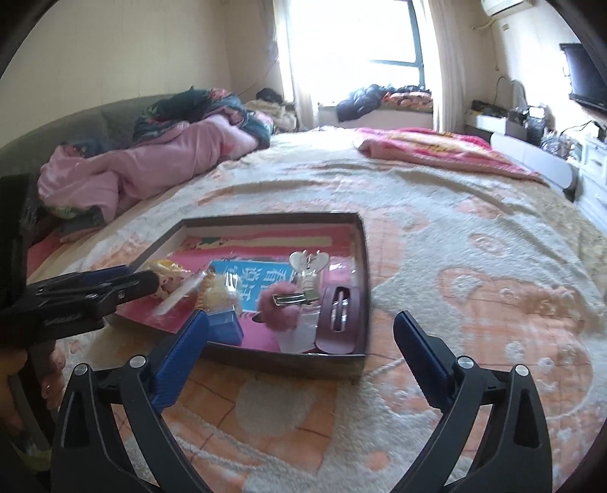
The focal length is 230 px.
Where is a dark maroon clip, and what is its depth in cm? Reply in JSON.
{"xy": [340, 308], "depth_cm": 19.0}
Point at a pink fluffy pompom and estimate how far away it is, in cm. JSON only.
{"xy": [277, 317], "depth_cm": 16.9}
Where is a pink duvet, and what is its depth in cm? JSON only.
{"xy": [112, 180], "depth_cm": 58.3}
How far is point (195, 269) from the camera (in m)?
0.30
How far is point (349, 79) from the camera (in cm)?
246.2
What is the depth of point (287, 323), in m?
0.17
